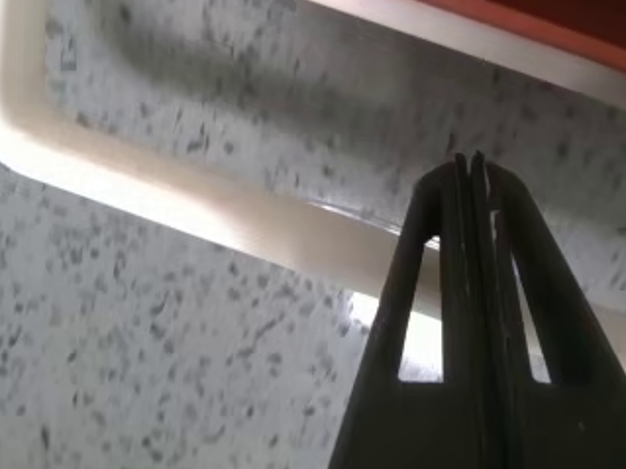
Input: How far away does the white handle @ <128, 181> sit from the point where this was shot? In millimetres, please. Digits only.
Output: 140
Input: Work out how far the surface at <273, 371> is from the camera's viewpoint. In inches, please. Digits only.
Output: 7.1
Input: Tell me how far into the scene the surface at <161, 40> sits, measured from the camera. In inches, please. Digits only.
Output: 6.2
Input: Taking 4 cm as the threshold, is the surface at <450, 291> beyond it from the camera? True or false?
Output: True.
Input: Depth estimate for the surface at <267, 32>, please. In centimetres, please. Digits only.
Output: 14.9
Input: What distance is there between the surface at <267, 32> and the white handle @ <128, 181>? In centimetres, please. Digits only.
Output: 4.6
